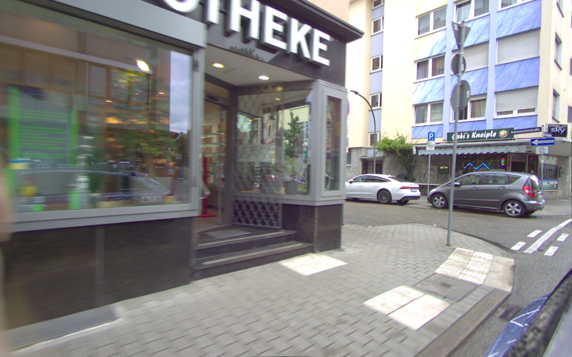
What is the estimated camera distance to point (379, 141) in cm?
1985

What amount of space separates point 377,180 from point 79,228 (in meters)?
13.5

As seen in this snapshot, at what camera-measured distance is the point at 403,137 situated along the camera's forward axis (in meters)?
19.5

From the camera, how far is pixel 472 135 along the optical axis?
1535 centimetres

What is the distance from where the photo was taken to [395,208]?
1186cm

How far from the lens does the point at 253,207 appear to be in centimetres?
519

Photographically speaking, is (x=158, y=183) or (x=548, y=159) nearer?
(x=158, y=183)

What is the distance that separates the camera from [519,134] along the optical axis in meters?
15.0

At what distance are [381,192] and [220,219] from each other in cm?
1060

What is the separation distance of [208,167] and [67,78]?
3.34m

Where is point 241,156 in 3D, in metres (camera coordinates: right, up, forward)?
(-0.74, 0.32, 5.39)

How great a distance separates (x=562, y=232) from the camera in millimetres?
7463

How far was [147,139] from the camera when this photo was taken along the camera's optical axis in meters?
3.43

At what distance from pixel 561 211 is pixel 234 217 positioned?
13257mm

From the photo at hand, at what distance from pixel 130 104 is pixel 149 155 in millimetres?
570

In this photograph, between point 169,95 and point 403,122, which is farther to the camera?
point 403,122

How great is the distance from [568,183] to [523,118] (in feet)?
22.7

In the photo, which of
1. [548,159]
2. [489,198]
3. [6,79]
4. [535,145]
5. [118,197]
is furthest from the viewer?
[548,159]

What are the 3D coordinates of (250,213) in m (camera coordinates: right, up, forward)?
(-0.58, -0.68, 5.36)

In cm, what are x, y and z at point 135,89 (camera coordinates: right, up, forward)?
(-166, 93, 334)

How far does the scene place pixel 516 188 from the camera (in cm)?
1037

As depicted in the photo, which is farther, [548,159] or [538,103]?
[548,159]

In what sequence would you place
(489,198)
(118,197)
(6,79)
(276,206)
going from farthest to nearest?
(489,198), (118,197), (276,206), (6,79)
